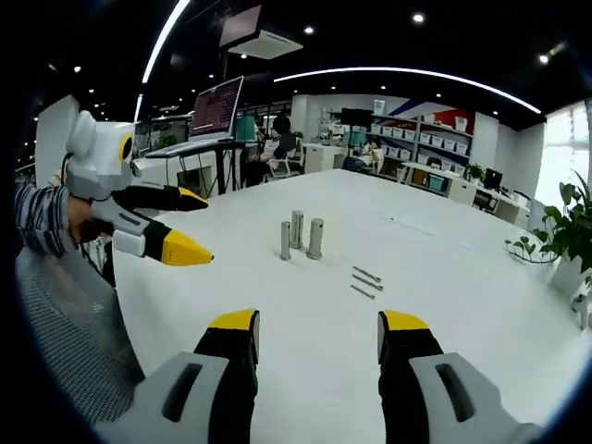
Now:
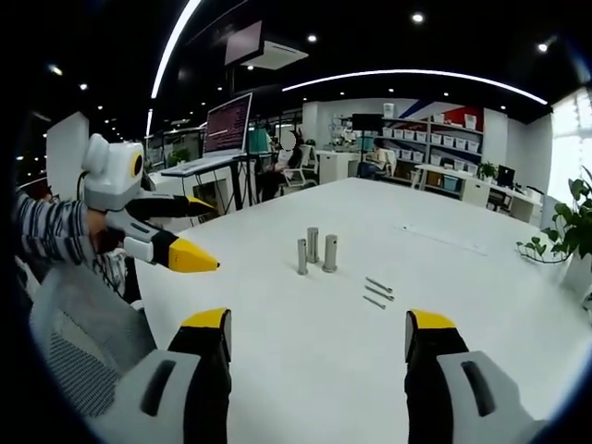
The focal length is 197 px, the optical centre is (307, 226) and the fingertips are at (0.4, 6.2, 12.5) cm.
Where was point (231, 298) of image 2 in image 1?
[217, 287]
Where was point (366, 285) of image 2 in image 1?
[354, 274]
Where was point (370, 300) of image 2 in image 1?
[357, 290]
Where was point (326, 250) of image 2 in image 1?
[311, 235]
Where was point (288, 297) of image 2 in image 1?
[270, 284]
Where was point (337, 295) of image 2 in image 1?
[322, 283]
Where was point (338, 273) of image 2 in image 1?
[322, 260]
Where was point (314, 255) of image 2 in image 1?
[298, 241]
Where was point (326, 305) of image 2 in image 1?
[311, 294]
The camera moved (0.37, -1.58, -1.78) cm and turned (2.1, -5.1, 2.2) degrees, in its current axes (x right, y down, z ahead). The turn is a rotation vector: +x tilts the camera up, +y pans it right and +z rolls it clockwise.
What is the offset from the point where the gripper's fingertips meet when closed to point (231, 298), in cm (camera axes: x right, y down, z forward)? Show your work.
Same point in image 1: (217, 287)
Lens distortion: too large to triangulate
Depth by eye ~ 26.9 cm
Right of the camera ~ -11.5 cm
Down from the camera ~ 10.9 cm
From the fingertips = (right, down, depth) - fingertips = (-11.5, 10.9, 26.9) - (0.4, 6.2, 12.5) = (-11.9, 4.7, 14.4) cm
Between the fingers? no
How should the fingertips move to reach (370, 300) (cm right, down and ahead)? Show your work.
Same point in image 1: (357, 290)
Lens distortion: too large to triangulate
Depth by eye ~ 26.6 cm
Right of the camera ~ 9.3 cm
Down from the camera ~ 11.0 cm
From the fingertips = (right, down, depth) - fingertips = (9.3, 11.0, 26.6) - (0.4, 6.2, 12.5) = (8.9, 4.8, 14.1) cm
Between the fingers? no
